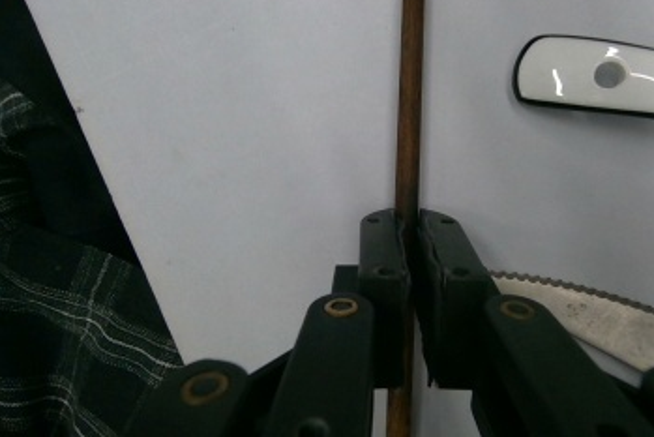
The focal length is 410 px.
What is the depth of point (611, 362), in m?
0.11
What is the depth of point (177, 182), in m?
0.11
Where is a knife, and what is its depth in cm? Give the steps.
Pixel: (638, 332)
Opposite edges: (620, 361), (639, 304)
Size in pixels = √((639 - 620)² + (361 - 304)²) = 60 px
Actual size ≈ 1.6 cm
Distance from the camera = focal length × actual size / size in pixels = 410 × 1.6 / 60 = 10.9 cm
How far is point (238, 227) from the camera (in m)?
0.11
